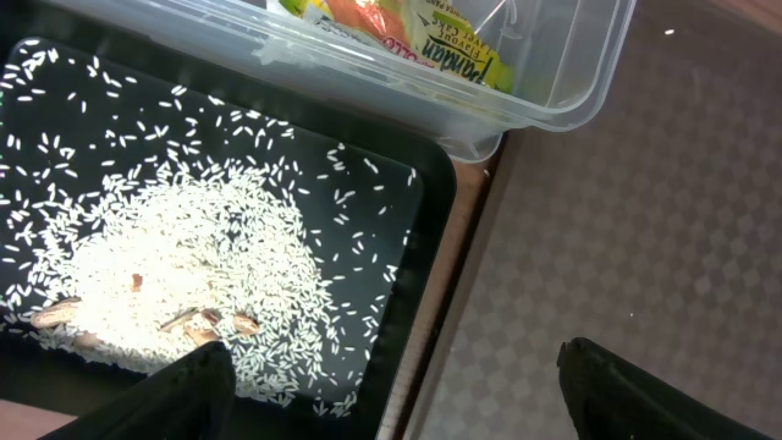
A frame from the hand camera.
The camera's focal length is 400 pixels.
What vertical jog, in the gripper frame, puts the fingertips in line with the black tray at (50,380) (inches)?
down by 4.0 in
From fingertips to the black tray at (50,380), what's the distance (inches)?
9.1 in
